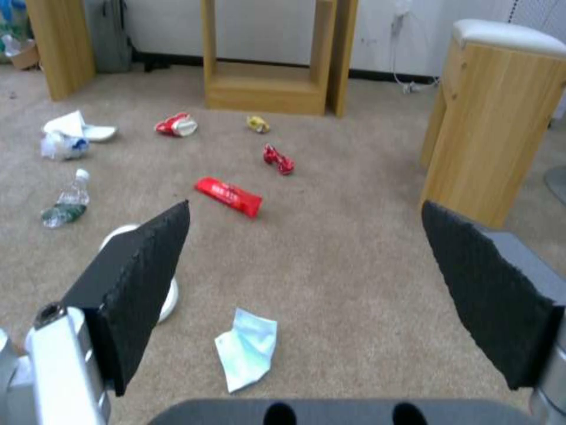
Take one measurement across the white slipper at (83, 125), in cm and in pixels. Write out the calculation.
Physical size ≈ 24.8 cm
Edge pixels: (52, 119), (115, 132)
Size in the image = √((115 - 52)² + (132 - 119)²) = 64 px
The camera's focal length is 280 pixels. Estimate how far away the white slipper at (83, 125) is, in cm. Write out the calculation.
Depth = focal length · physical size / size in the image = 280 · 24.8 / 64 = 108.5 cm
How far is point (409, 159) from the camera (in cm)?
118.5
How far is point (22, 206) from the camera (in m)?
0.775
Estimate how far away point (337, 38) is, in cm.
136.1
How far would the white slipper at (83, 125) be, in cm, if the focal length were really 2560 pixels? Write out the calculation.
Depth = focal length · physical size / size in the image = 2560 · 24.8 / 64 = 992.0 cm
